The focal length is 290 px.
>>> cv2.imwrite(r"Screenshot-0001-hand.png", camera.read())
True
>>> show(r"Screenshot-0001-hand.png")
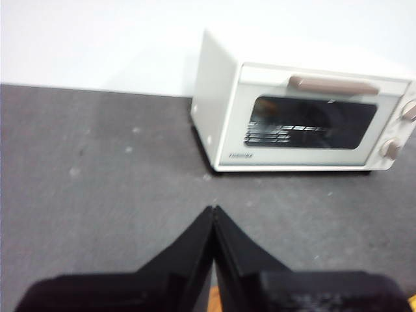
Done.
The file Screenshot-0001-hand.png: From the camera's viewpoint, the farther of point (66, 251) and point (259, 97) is point (259, 97).
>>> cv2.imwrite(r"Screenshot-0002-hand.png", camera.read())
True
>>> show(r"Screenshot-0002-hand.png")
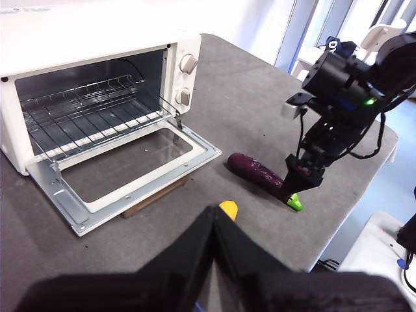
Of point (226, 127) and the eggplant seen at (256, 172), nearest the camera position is the eggplant seen at (256, 172).
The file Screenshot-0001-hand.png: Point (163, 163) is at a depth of 512 mm.
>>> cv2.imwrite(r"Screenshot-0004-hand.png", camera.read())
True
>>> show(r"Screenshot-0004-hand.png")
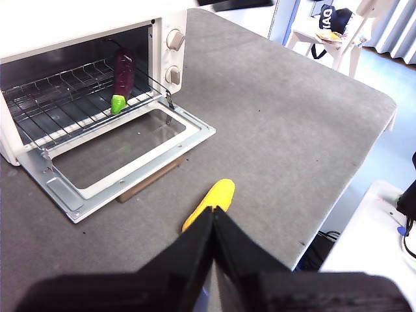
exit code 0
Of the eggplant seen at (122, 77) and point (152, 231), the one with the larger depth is the eggplant seen at (122, 77).
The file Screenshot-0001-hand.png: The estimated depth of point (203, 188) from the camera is 473 mm.
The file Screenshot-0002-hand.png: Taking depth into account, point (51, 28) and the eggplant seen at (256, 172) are 421 mm apart.
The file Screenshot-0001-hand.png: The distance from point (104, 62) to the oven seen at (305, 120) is 492 mm.
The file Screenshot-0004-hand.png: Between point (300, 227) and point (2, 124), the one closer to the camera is point (2, 124).
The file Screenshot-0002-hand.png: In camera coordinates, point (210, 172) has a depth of 593 mm.
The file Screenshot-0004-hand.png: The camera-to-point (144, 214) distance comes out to 462 mm.
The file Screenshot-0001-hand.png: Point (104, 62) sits 699 mm from the camera.
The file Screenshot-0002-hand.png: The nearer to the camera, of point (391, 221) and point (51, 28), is point (51, 28).
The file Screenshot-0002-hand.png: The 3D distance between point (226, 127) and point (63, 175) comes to 370 mm.
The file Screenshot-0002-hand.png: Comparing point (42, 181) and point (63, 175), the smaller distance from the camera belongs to point (42, 181).
